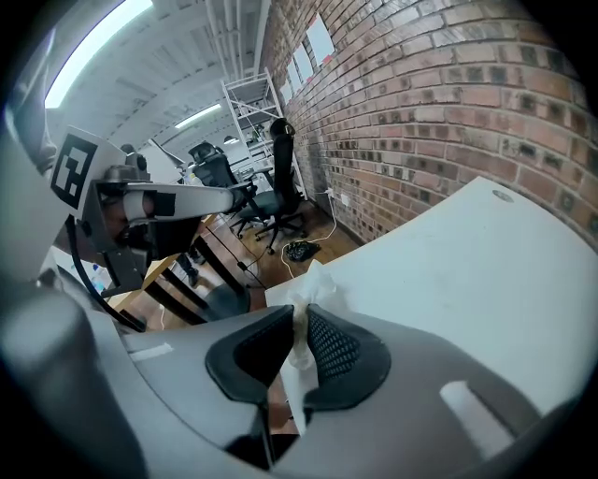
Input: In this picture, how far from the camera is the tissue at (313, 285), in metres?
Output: 0.123
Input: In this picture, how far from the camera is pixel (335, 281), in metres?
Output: 0.141
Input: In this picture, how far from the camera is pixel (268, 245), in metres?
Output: 1.462
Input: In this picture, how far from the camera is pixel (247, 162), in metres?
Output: 3.975
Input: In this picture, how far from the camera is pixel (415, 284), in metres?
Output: 0.108
